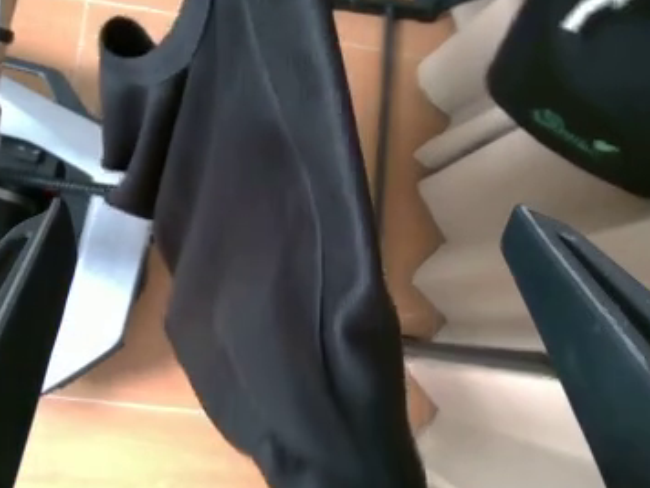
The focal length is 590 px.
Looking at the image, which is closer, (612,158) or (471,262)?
(612,158)

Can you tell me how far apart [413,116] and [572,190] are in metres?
0.46

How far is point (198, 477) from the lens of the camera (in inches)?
44.47

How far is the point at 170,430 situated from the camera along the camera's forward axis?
44.16 inches

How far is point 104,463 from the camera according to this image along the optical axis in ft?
3.56

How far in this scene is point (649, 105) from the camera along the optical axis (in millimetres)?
598

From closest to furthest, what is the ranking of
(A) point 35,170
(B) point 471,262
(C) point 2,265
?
(C) point 2,265, (A) point 35,170, (B) point 471,262

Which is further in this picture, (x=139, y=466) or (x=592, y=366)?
(x=139, y=466)

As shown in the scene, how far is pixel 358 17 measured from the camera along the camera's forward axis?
4.336 feet

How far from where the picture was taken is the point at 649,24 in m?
0.56

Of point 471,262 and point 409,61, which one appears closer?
point 471,262

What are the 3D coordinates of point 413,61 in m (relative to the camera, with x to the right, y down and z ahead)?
(0.189, -0.397, 1.333)

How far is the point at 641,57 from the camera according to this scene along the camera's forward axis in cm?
57.6

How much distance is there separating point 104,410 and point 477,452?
2.264ft

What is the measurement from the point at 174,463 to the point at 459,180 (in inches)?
30.83

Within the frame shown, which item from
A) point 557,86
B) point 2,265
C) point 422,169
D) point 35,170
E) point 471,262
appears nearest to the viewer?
point 2,265

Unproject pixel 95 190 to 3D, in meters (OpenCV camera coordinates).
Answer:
(-0.342, -0.079, 0.854)

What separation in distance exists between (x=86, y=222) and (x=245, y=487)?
24.51 inches

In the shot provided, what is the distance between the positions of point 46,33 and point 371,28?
68.4cm

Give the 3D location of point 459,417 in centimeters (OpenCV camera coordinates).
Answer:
(25.8, 33.9, 118.9)

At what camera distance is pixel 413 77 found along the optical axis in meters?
1.33

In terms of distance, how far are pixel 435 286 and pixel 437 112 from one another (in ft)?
1.26

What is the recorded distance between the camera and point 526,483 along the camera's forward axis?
92.6cm
